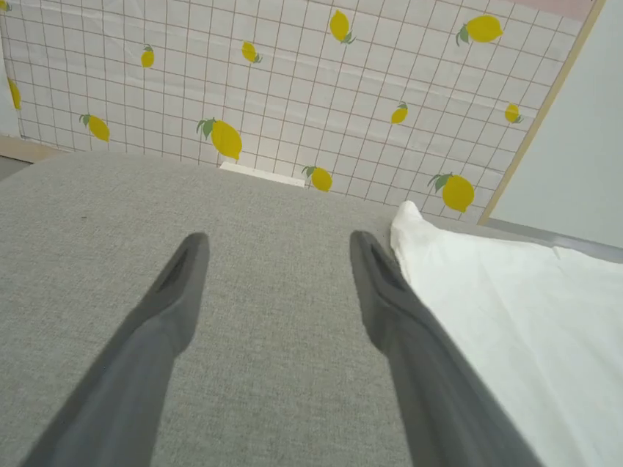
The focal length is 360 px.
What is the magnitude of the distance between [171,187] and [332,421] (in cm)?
25.5

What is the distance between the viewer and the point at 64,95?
2.723ft

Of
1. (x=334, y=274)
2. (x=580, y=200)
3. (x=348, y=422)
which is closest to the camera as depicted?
(x=348, y=422)

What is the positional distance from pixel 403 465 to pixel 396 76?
30.64 inches

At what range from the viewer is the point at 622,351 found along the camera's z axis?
28.4cm

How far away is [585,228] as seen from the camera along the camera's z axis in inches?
45.86

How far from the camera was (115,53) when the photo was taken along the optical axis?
77.4 cm

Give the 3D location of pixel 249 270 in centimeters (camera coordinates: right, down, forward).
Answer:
(-4.6, 2.7, 26.3)

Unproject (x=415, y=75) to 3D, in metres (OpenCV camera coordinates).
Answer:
(0.222, -0.341, 0.794)

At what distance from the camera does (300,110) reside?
840 mm

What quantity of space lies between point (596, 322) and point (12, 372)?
39.7 cm

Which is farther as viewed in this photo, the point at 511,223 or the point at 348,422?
the point at 511,223

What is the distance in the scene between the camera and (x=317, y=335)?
229 millimetres

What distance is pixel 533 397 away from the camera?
22.9 cm

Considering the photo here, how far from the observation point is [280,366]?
20.4 cm

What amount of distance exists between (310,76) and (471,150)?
0.412 meters

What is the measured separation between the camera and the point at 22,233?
0.239 metres

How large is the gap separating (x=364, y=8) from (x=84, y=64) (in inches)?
25.97

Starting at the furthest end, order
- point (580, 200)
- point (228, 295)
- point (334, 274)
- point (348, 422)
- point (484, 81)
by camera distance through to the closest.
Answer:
point (580, 200) → point (484, 81) → point (334, 274) → point (228, 295) → point (348, 422)

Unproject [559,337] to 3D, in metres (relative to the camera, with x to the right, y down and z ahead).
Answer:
(0.176, 0.074, 0.279)

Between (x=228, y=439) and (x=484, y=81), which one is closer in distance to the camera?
(x=228, y=439)

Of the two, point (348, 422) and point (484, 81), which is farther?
point (484, 81)

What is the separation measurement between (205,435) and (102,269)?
13.3 centimetres
